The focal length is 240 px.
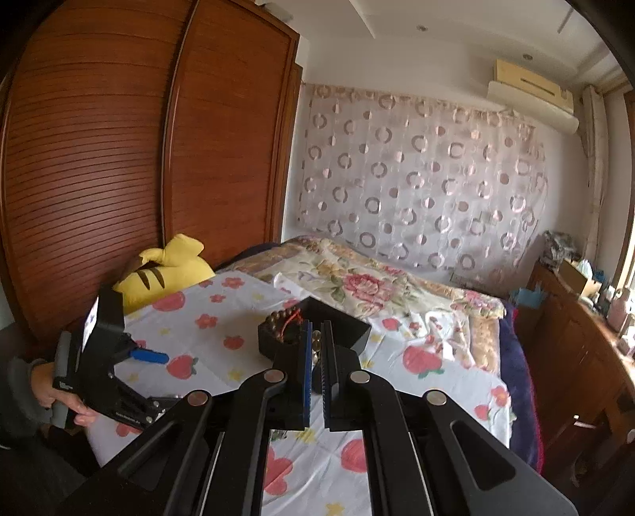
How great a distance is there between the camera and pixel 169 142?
0.720 m

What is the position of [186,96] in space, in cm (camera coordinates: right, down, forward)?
(-51.4, -67.6, 68.5)

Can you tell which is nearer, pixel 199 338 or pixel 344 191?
pixel 199 338

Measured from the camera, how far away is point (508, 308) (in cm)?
108.1

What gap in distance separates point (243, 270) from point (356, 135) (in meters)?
1.621

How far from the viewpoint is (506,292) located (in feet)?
5.470

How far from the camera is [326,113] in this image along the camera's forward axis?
1.984 m

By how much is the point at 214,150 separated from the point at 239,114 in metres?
0.233

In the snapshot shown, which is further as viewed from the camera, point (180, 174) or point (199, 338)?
point (180, 174)

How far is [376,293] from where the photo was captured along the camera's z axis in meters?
1.162

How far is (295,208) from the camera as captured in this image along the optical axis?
2469mm

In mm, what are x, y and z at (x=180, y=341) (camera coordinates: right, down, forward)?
(-232, 125, 357)

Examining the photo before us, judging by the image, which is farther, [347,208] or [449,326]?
[347,208]

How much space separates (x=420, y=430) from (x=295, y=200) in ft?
8.191

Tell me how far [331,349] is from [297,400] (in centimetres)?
2.9

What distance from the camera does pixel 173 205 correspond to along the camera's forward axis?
2.810 feet

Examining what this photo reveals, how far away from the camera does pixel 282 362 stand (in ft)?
0.302
